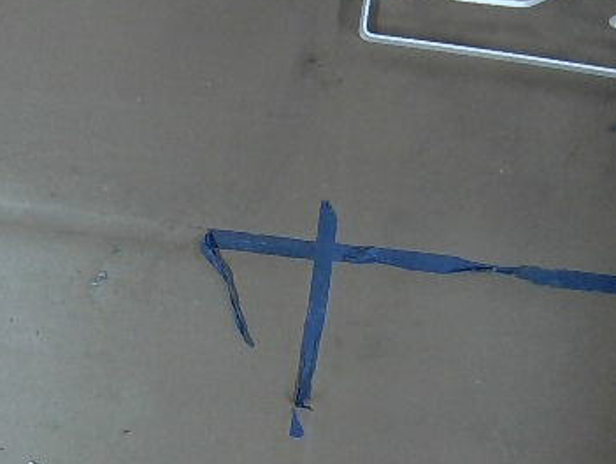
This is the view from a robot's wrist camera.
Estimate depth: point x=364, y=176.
43.5 cm.
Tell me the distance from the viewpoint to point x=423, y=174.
43.8 cm.
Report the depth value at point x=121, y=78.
41.8 cm.
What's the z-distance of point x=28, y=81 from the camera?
41.4 cm.
